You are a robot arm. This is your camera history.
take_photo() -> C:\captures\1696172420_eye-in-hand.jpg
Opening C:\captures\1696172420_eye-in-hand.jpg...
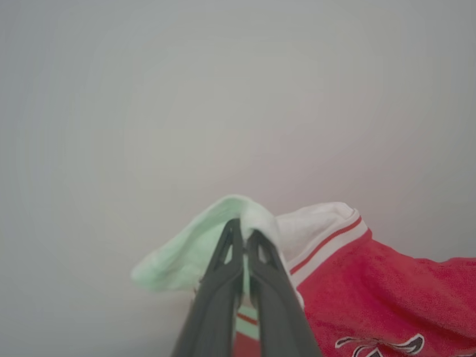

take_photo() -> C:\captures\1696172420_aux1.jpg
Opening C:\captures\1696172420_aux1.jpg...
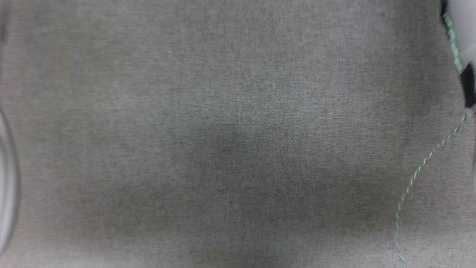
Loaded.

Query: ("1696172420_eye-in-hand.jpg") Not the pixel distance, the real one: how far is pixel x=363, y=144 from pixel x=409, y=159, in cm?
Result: 6.4 centimeters
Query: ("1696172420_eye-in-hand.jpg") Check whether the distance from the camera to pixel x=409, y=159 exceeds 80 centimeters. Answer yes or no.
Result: No
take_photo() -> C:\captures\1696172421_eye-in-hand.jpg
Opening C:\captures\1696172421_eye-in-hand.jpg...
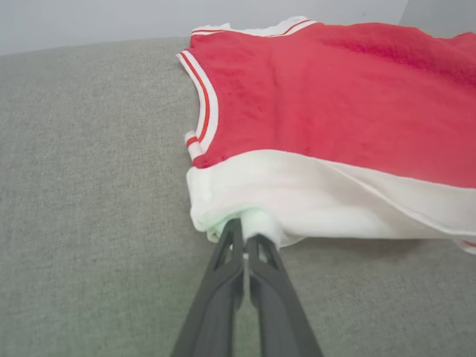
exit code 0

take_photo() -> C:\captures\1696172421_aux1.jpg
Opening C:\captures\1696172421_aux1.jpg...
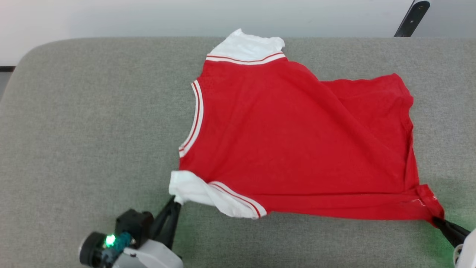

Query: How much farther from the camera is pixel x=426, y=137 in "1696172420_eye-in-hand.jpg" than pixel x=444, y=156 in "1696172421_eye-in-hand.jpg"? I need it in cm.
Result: 12.1 centimeters
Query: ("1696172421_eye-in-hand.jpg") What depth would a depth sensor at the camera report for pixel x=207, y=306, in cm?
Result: 6.3 centimeters
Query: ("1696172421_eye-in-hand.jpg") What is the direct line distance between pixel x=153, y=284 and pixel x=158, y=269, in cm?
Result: 0.8 centimeters
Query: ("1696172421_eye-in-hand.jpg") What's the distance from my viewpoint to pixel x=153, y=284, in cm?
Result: 15.1 centimeters
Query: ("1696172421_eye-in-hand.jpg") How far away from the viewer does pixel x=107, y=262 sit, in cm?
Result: 15.8 centimeters
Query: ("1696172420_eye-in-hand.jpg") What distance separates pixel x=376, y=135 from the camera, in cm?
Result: 31.8 centimeters
